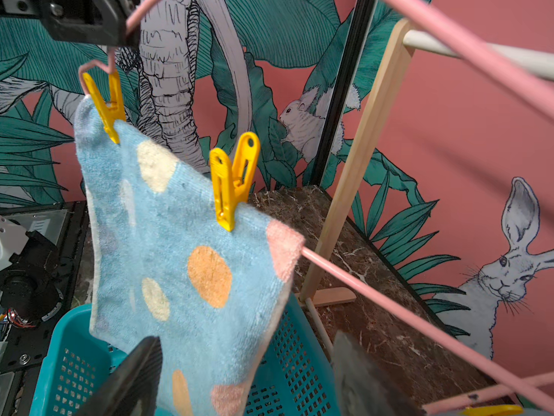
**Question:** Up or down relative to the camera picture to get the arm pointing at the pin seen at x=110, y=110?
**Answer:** up

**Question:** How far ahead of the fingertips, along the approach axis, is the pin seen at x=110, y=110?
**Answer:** 6 inches

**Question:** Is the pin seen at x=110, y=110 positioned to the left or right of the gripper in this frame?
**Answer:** left

